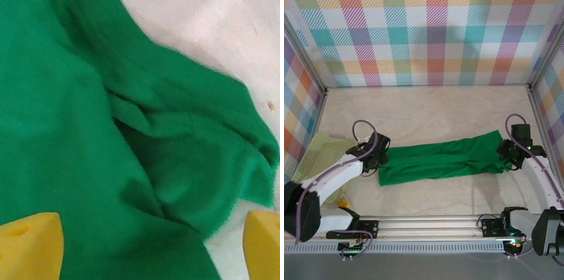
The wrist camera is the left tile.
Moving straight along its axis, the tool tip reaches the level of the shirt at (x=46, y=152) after 8.7 centimeters.
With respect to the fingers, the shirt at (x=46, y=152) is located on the left.
